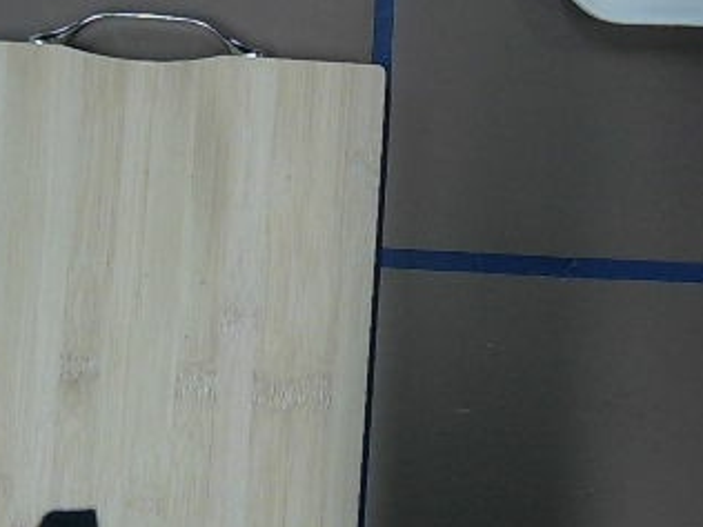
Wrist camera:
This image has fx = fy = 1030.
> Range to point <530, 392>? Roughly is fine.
Point <530, 392> appears at a camera distance of 53 cm.
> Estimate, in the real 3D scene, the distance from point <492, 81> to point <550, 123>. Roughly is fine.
The distance of point <492, 81> from point <550, 123> is about 4 cm.
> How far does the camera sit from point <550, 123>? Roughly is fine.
Relative to the camera, point <550, 123> sits at a depth of 52 cm.
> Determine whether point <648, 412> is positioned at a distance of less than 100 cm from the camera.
yes
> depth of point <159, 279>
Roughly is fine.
From the viewpoint of this photo, point <159, 279> is 51 cm away.
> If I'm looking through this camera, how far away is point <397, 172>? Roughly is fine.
Point <397, 172> has a depth from the camera of 52 cm.
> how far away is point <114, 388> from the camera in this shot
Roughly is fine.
Point <114, 388> sits 51 cm from the camera.
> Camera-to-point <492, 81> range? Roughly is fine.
Point <492, 81> lies at roughly 52 cm from the camera.
